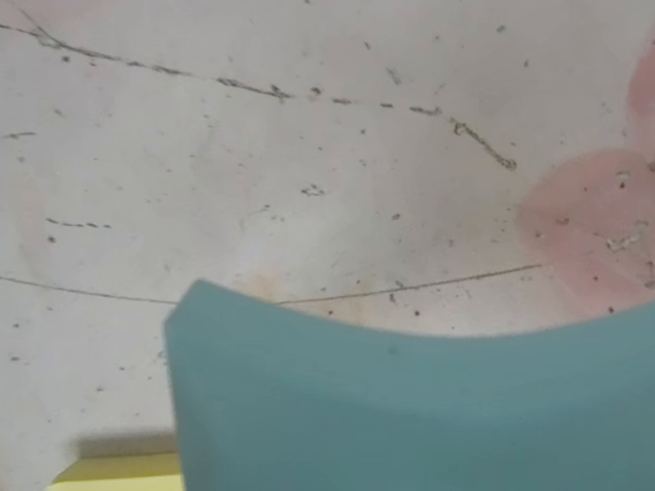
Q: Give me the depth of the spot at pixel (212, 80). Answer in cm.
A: 17.5
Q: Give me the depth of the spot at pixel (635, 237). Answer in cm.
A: 14.2
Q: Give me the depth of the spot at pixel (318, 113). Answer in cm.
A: 16.6
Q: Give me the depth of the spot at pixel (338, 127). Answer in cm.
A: 16.4
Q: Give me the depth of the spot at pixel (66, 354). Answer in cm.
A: 21.6
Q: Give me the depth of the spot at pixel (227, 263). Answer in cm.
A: 18.7
